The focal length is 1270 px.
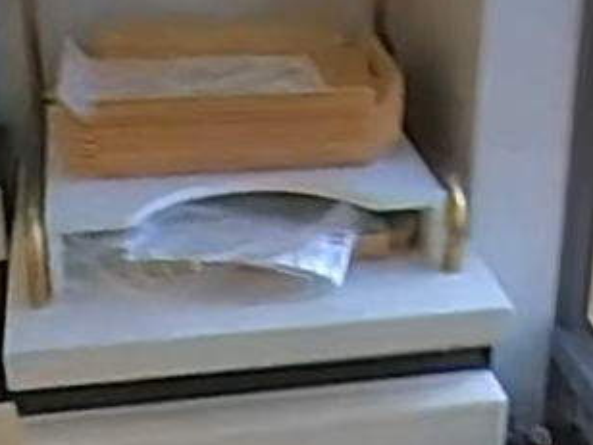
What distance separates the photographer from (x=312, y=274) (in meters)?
1.508

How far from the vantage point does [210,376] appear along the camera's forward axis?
1.531 metres

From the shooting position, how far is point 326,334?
1521 millimetres

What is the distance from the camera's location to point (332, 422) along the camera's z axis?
5.134ft

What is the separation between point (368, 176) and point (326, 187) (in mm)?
53

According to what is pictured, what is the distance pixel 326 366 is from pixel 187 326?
6.96 inches

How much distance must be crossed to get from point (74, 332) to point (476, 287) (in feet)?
1.581

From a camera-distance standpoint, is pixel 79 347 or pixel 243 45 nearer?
pixel 79 347

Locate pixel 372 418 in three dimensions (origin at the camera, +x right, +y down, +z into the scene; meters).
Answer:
(0.094, 0.243, 1.561)

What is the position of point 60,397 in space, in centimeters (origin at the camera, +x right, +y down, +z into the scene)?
(-27.4, 20.4, 147.8)

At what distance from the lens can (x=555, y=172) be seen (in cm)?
163.5

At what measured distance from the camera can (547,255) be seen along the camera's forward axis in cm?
167.5

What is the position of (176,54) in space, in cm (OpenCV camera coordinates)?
(-17.2, -24.0, 183.5)

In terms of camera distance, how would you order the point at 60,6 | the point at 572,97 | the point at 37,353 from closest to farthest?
1. the point at 37,353
2. the point at 572,97
3. the point at 60,6

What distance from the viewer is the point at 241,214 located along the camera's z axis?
5.069 ft

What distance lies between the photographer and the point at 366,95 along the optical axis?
1552mm

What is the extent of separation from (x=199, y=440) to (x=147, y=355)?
0.145 m

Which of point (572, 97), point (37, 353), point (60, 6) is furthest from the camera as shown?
point (60, 6)

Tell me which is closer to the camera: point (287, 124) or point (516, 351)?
point (287, 124)

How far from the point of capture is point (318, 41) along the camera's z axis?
1.757 metres

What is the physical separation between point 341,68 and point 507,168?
270 mm

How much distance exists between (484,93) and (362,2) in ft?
1.089

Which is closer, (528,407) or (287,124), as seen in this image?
(287,124)
